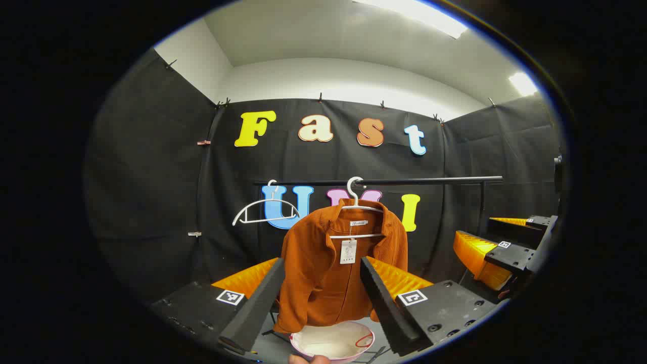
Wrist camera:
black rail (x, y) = (404, 181)
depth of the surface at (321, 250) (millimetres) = 400
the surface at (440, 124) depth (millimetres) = 1083
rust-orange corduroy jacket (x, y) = (323, 283)
